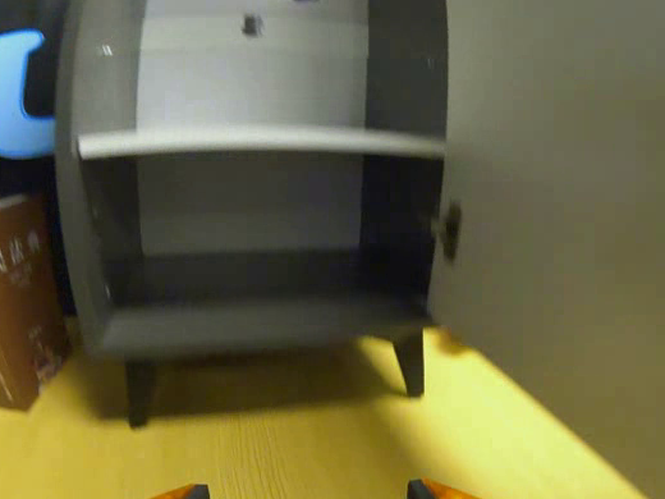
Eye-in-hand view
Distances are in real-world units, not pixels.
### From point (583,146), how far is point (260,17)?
approximately 544 millimetres

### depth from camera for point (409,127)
approximately 486 millimetres

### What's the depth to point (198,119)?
approximately 563 millimetres

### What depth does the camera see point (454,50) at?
approximately 349 millimetres

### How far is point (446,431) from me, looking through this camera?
approximately 409 millimetres

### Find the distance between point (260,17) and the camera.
approximately 550 millimetres

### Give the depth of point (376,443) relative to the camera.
approximately 391 millimetres

